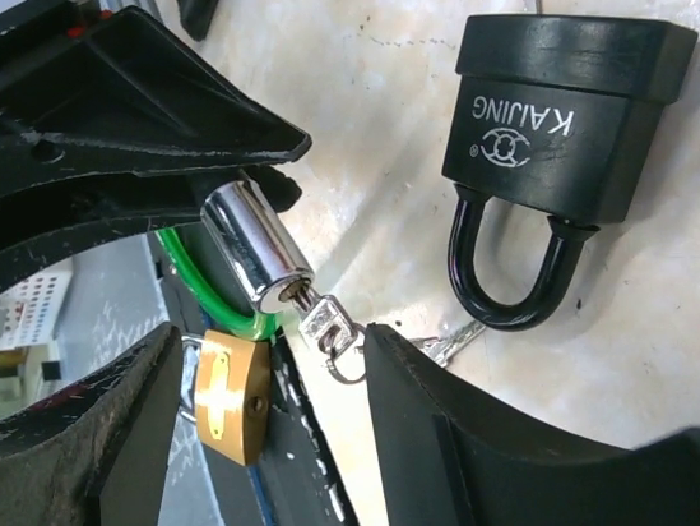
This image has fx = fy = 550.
* **the brass padlock @ (233, 358) → the black padlock @ (571, 79) length:** 0.218 m
* **viewer distance to the black padlock @ (571, 79):** 0.131 m
* **the brass padlock @ (233, 358) real-world length:** 0.065 m
* **grip width for the black padlock @ (571, 79):** 0.051 m
* **the brass padlock @ (233, 358) depth from viewpoint:** 0.300 m
